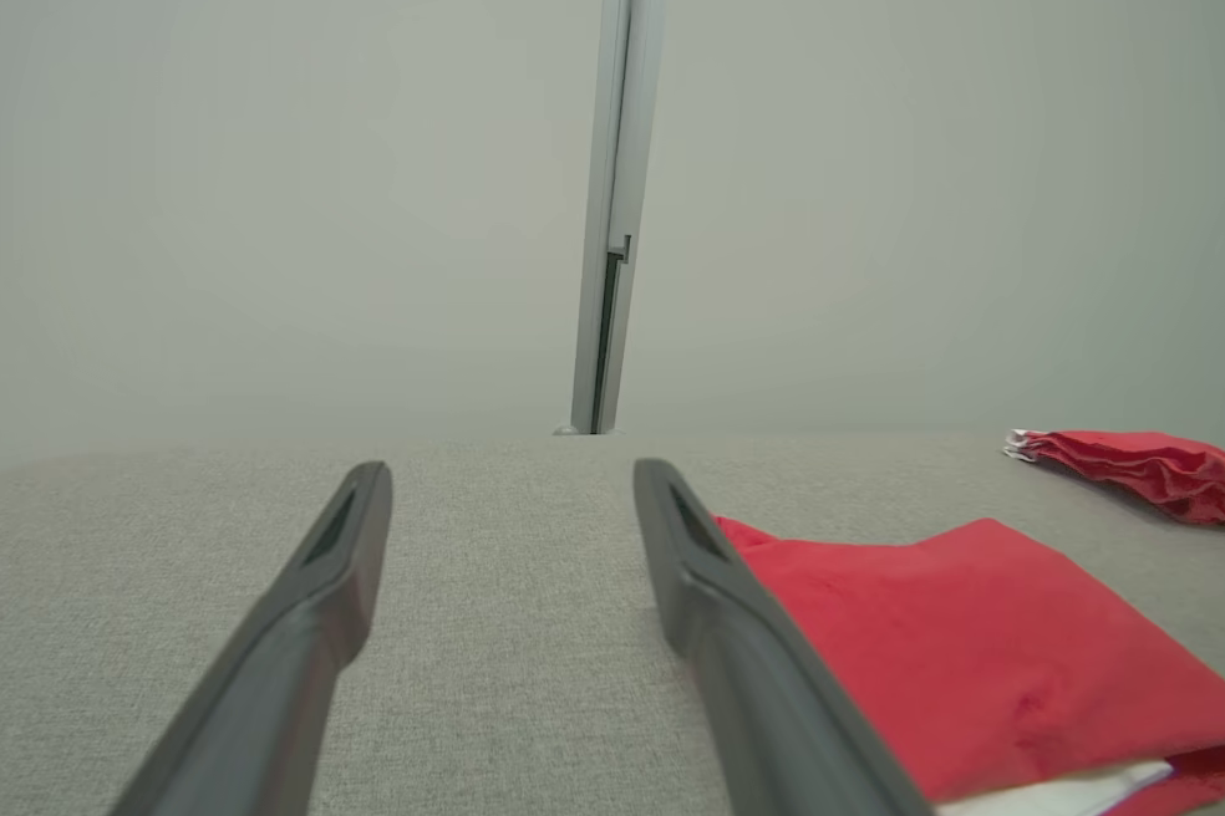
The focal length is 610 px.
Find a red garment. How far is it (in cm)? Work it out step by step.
Position in the image: (1177, 472)
Edge pixels: (1161, 508), (1188, 441)
Span in the image = √((1188 - 1161)² + (508 - 441)²) = 72 px
Physical span ≈ 4.9 cm
Distance = focal length × physical span / span in the image = 610 × 4.9 / 72 = 41.5 cm
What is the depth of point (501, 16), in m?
0.647
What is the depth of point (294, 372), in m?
0.784
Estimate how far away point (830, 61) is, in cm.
67.7
